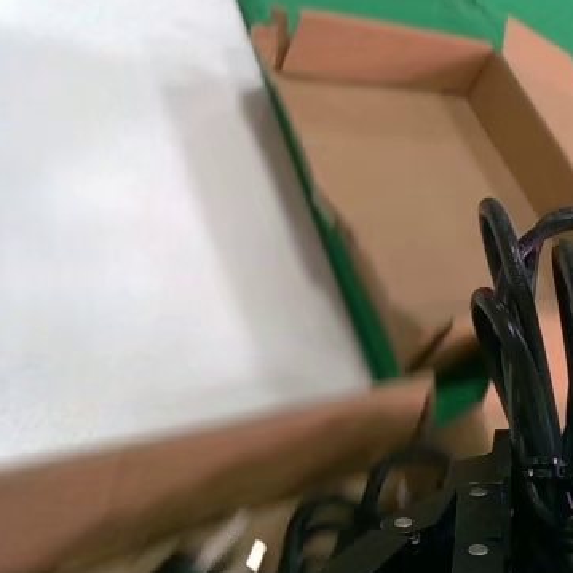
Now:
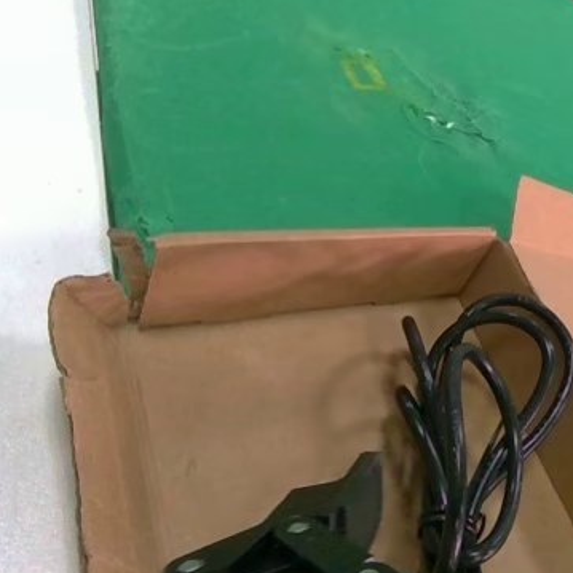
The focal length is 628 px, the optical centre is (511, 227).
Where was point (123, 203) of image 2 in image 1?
[254, 10]
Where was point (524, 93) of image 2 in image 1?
out of view
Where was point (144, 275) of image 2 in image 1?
[287, 38]
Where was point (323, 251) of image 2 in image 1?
[388, 37]
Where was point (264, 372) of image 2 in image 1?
[353, 112]
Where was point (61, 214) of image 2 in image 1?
[217, 14]
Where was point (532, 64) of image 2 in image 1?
out of view
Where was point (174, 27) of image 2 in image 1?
out of view
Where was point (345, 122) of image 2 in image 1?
out of view
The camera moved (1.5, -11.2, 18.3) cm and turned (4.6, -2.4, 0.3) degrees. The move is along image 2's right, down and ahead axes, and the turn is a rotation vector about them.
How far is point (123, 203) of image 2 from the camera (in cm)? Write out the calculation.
In image 1: (254, 10)
Lens distortion: small
Without the rotation = (254, 10) rotated by (-4.6, 2.4, -0.3) degrees = (289, 69)
Parallax in x = 289 - 123 = 166 px
Pixels from centre = 289 - 511 = -222 px
Depth = (focal length × move right - pixels from centre × move ahead) / parallax = (628 × 1.5 - (-222) × 18.3) / 166 = (942 - (-4062.6)) / 166 = 5004.6 / 166 = 30.1 cm
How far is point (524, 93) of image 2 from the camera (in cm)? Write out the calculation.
In image 1: out of view, so can't triangulate
Estimated depth ≈ 60.1 cm
